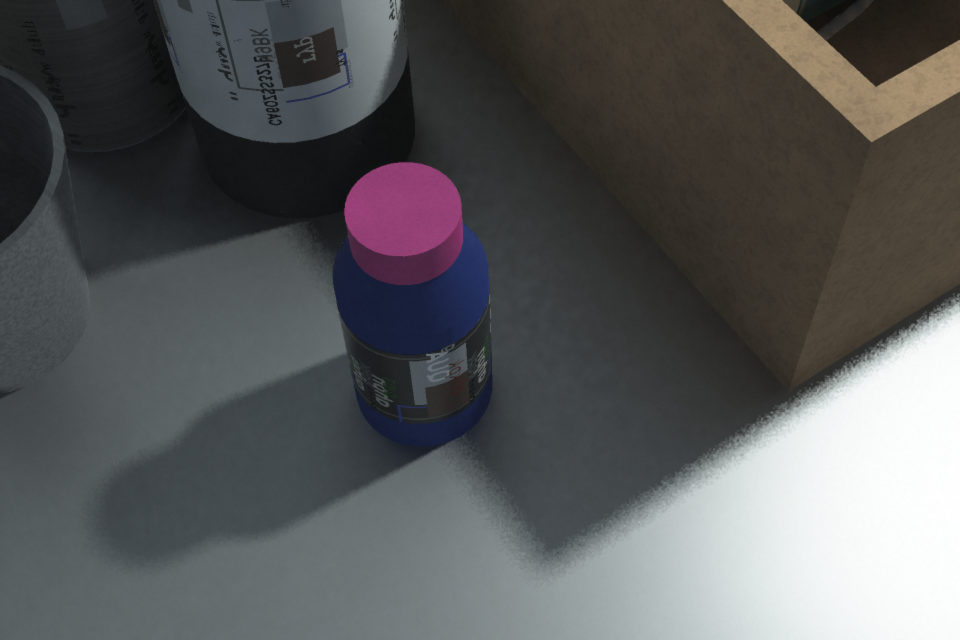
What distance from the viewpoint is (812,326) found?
0.398 meters

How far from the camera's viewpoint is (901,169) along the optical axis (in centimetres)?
35.0

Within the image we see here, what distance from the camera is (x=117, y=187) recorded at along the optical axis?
0.478 m

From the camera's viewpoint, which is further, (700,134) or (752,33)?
(700,134)

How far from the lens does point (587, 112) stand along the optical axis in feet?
1.497

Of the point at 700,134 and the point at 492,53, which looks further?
the point at 492,53

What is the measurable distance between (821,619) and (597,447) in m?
0.081

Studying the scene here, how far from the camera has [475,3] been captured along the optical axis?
0.493m

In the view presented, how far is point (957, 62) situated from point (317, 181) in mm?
205

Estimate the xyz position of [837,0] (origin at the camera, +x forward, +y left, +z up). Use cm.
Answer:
(47.3, -12.2, 10.9)

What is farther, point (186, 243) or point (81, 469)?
point (186, 243)

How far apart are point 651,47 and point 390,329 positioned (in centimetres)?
11.3

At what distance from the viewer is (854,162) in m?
0.337

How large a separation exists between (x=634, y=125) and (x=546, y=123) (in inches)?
2.47

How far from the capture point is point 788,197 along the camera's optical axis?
0.372 meters

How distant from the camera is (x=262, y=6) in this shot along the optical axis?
385mm

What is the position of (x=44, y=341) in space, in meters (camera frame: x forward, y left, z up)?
(0.422, 0.132, -0.007)
